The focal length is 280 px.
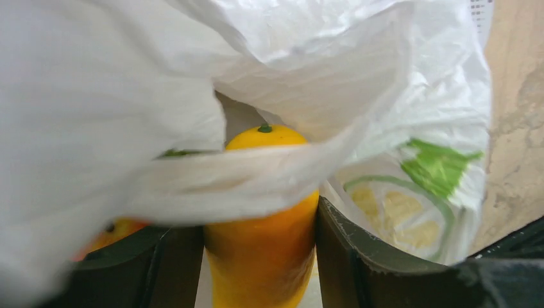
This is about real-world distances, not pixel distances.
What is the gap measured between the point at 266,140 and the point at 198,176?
34mm

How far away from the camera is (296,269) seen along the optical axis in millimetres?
130

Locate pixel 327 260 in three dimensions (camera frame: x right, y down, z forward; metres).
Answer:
(0.020, 0.041, 0.108)

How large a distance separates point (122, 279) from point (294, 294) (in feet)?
0.331

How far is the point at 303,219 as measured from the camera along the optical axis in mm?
120

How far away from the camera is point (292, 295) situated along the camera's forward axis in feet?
0.457

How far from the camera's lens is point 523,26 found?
29.7cm

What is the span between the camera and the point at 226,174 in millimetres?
113

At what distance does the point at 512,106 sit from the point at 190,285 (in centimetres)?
37.2

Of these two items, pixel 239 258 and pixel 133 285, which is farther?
pixel 239 258

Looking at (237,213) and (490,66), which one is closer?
(237,213)

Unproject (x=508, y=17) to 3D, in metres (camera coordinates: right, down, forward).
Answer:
(0.248, -0.149, 0.292)

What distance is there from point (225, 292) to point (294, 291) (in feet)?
0.113

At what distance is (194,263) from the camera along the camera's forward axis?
0.375 ft

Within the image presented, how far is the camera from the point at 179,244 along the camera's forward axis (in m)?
0.097

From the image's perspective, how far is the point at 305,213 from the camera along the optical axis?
12.1 centimetres

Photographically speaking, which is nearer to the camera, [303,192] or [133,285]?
[133,285]

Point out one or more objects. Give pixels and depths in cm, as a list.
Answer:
- yellow-orange fake fruit [263,237]: 11.5 cm
